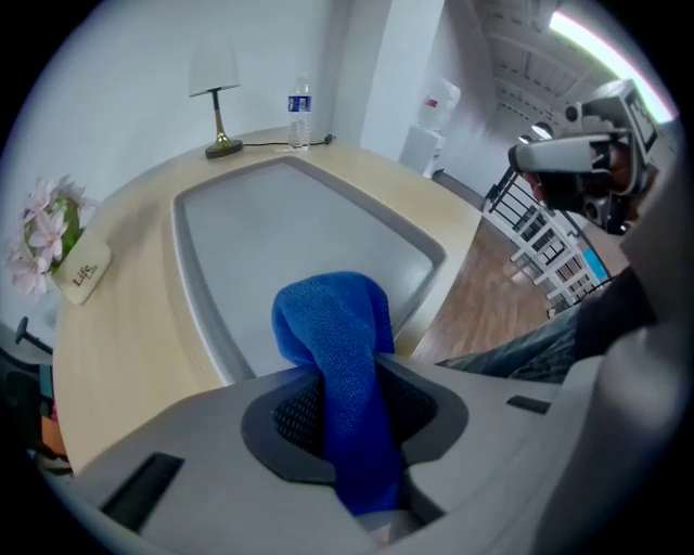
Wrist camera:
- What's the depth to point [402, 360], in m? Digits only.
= 0.089
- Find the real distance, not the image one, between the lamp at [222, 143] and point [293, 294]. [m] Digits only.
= 0.618
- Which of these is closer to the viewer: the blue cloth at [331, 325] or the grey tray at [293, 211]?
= blue cloth
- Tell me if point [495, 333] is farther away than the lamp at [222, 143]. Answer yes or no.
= Yes.
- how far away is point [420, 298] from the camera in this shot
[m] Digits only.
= 0.164
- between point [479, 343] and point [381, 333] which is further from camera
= point [479, 343]
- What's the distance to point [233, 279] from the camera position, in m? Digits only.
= 0.147
